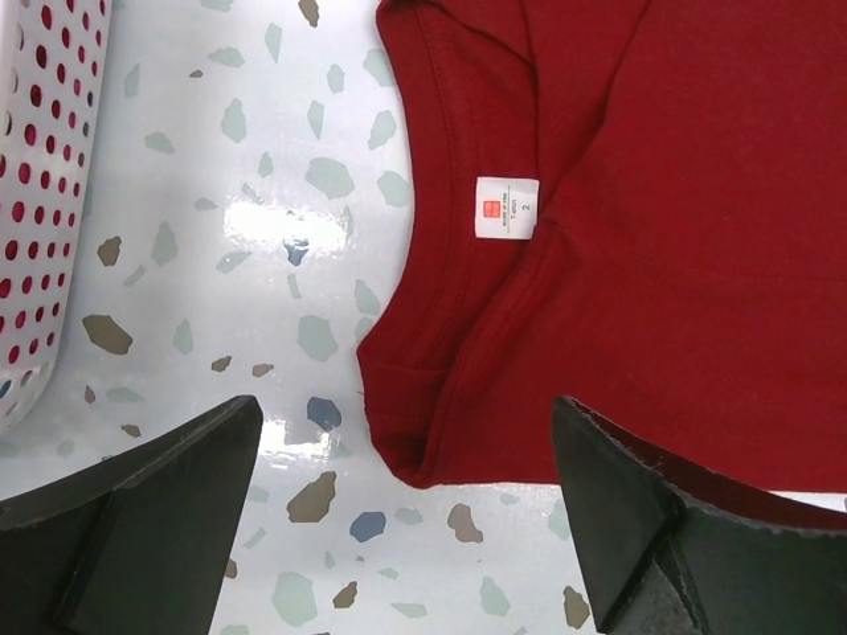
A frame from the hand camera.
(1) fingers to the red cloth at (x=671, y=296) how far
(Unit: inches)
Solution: 5.3
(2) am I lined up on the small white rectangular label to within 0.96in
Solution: No.
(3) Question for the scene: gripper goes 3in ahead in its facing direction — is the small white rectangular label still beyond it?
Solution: Yes.
